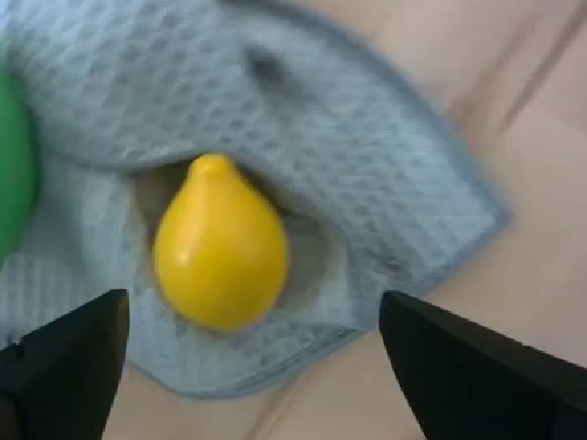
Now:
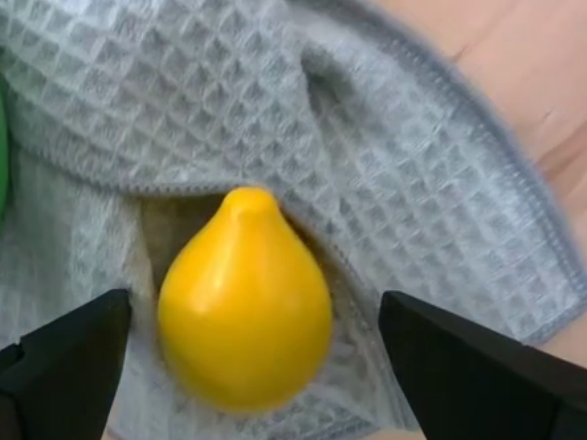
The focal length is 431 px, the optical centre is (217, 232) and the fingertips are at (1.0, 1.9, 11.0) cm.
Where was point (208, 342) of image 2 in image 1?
[194, 282]
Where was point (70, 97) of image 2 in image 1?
[73, 105]
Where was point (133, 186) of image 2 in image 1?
[126, 164]
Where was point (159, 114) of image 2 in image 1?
[140, 109]
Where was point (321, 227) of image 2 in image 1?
[283, 182]
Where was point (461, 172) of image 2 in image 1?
[386, 126]
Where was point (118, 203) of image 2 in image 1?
[116, 179]
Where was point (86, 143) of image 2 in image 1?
[87, 137]
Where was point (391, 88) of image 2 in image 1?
[318, 65]
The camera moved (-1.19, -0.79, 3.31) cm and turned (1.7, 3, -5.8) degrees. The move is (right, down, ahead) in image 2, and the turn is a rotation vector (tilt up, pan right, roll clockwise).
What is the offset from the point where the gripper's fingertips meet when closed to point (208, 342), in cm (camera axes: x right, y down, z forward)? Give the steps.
Same point in image 1: (194, 282)
Lens distortion: small
With the camera's turn undone = (194, 282) rotated by (-1.7, -3, 5.8) degrees = (166, 291)
Disparity in y = 291 - 342 = -51 px
Pixels from centre = 291 - 232 = 59 px
Depth = (focal length × move down - pixels from centre × move ahead) / disparity = (431 × (-0.79) - 59 × 3.31) / (-51) = (-340.49 - 195.29) / (-51) = -535.78 / (-51) = 10.5 cm
Right of the camera = (x - centre x) × depth / focal length = (208 - 217) × 10.5 / 431 = -0.2 cm
Down from the camera = (y - centre y) × depth / focal length = (342 - 232) × 10.5 / 431 = 2.7 cm
From the fingertips = (right, down, depth) - fingertips = (-0.2, 2.7, 10.5) - (1.0, 1.9, 11.0) = (-1.2, 0.8, -0.5) cm
Between the fingers? yes
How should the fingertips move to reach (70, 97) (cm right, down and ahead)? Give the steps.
Same point in image 1: (73, 105)
Lens distortion: small
With the camera's turn undone = (73, 105) rotated by (-1.7, -3, 5.8) degrees = (62, 101)
Disparity in x = 62 - 70 = -8 px, too small to triangulate
Depth by eye ≈ 10.1 cm
Right of the camera = (x - centre x) × depth / focal length = (70 - 217) × 10.1 / 431 = -3.4 cm
Down from the camera = (y - centre y) × depth / focal length = (97 - 232) × 10.1 / 431 = -3.2 cm
From the fingertips = (right, down, depth) - fingertips = (-3.4, -3.2, 10.1) - (1.0, 1.9, 11.0) = (-4.4, -5.1, -0.9) cm
Between the fingers? no
